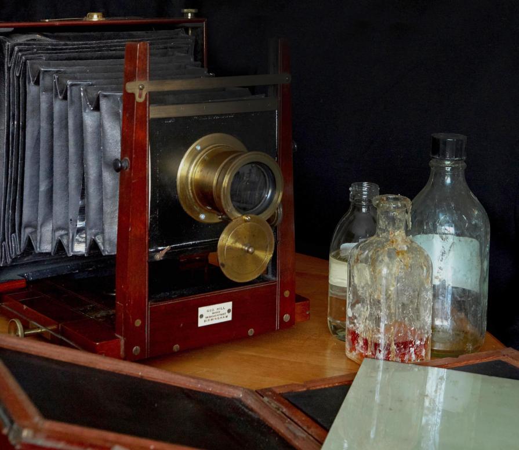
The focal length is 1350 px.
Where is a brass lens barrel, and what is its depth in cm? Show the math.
Position in the image: (228, 181)
Endpoints: (178, 171), (282, 189)
Apparent size = sqrt((282 - 178)^2 + (189 - 171)^2) = 106 px
True size: about 9.1 cm
Depth = focal length * true size / apparent size = 1350 * 9.1 / 106 = 115.9 cm
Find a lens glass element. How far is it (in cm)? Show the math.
Position in the image: (253, 188)
Endpoints: (245, 213), (261, 163)
Apparent size = sqrt((261 - 245)^2 + (213 - 163)^2) = 52 px
True size: about 4.6 cm
Depth = focal length * true size / apparent size = 1350 * 4.6 / 52 = 119.4 cm
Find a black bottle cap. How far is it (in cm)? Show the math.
Position in the image: (448, 146)
Endpoints: (431, 144), (466, 148)
Apparent size = sqrt((466 - 431)^2 + (148 - 144)^2) = 35 px
True size: about 3.1 cm
Depth = focal length * true size / apparent size = 1350 * 3.1 / 35 = 119.6 cm
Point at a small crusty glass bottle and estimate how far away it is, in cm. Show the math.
Position in the image: (389, 291)
Endpoints: (388, 358), (391, 195)
Apparent size = sqrt((391 - 388)^2 + (358 - 195)^2) = 163 px
True size: about 14.1 cm
Depth = focal length * true size / apparent size = 1350 * 14.1 / 163 = 116.8 cm
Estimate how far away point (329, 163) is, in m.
1.551
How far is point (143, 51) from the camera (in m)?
1.118
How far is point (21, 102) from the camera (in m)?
1.298
